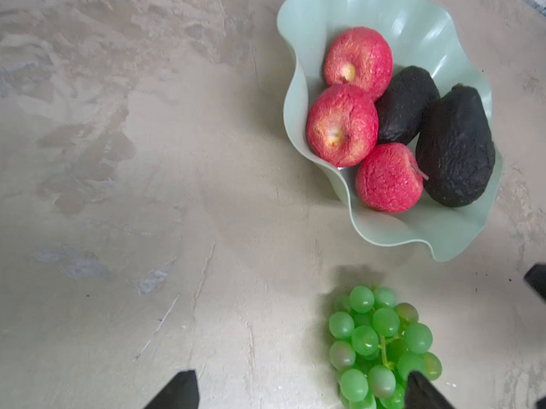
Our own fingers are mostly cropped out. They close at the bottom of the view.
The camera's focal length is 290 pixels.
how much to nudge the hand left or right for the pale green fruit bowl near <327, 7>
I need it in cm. Probably 2.4 cm to the right.
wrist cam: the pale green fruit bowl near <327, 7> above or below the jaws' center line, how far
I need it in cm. 13.0 cm up in the wrist view.
